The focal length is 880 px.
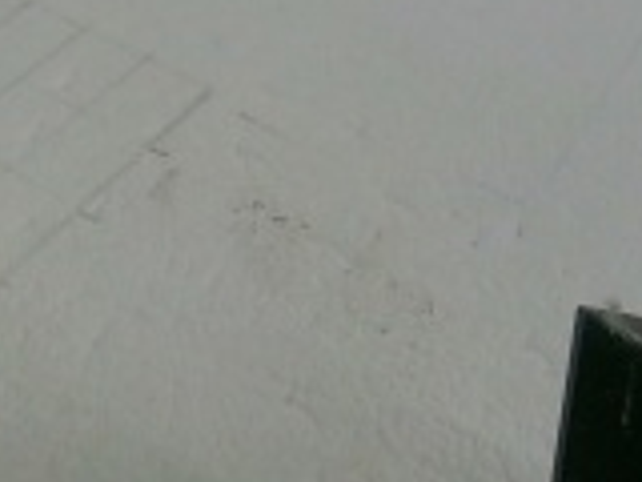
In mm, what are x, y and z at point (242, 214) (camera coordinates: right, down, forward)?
(-17, -5, 185)

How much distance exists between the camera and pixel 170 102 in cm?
20.6

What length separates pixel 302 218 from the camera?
18.7 cm

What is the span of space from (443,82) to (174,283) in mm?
88

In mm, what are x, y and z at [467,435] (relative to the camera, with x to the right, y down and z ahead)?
(25, 34, 158)

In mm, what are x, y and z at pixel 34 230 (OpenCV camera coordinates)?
(-59, -2, 175)

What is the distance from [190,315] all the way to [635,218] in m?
0.097

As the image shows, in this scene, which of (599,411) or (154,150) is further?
(154,150)

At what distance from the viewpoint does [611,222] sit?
19.7 centimetres

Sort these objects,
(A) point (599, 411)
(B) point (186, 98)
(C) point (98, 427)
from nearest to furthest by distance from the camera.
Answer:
(A) point (599, 411) → (C) point (98, 427) → (B) point (186, 98)

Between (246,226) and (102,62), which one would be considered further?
(102,62)

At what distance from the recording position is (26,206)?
17.9 centimetres

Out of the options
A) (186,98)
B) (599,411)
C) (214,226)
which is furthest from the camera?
(186,98)

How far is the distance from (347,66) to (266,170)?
4.2 cm

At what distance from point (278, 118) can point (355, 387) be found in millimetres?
73

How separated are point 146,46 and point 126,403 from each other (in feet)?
0.336

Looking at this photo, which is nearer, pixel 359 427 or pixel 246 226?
pixel 359 427

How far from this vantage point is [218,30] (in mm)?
225

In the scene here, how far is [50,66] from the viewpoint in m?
0.210

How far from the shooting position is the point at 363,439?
15.4 cm

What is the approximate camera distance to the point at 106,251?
0.174 metres

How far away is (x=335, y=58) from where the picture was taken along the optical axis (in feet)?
0.731
